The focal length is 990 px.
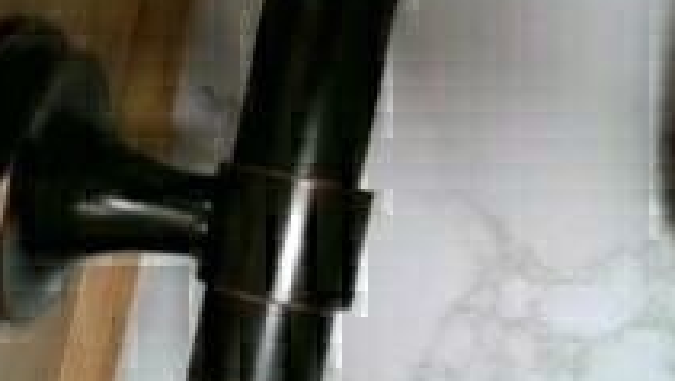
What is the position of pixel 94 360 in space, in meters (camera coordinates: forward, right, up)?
(0.223, -0.054, -0.038)

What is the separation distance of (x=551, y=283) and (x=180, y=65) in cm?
10.1

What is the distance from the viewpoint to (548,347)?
235 mm

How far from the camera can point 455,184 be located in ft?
0.773

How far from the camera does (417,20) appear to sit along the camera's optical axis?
0.773 ft

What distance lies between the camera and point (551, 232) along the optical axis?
23.5 centimetres

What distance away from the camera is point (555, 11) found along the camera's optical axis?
23.4cm

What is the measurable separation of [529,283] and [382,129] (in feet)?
0.164

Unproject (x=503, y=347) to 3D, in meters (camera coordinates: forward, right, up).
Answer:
(0.236, 0.039, -0.037)

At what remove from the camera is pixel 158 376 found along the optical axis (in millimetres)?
237

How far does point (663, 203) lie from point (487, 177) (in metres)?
0.041

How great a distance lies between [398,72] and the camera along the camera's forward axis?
23.6 cm

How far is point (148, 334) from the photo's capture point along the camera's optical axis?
0.779 feet

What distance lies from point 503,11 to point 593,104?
3.0 cm

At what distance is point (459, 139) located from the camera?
23.5 cm

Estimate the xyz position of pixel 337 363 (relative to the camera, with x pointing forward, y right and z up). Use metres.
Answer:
(0.237, 0.000, -0.041)
